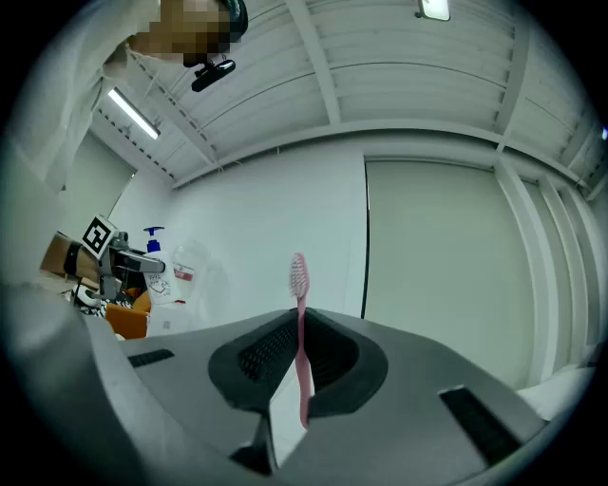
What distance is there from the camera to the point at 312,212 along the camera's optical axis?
104.3 cm

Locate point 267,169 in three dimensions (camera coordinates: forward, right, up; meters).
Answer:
(1.525, -0.422, 0.820)

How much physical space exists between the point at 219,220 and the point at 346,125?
1.616 meters

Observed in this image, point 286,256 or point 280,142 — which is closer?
point 286,256

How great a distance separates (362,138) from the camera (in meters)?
1.250

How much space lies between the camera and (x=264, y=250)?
1.042 meters

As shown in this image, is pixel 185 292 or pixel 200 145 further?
pixel 200 145

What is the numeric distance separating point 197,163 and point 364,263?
9.815 ft

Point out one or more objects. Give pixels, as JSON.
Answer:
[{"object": "pink toothbrush", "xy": [300, 313]}]

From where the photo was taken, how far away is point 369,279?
85.7cm

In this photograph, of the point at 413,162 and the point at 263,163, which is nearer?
the point at 413,162

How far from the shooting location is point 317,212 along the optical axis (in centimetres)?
102.7

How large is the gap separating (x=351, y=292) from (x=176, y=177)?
394.1 centimetres

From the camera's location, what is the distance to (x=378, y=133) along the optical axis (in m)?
1.211

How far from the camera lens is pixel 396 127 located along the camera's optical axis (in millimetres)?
1009

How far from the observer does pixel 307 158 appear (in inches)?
53.82

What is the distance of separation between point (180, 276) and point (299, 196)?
1.136 metres

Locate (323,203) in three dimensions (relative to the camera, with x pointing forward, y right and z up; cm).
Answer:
(104.4, 14.4, 27.6)
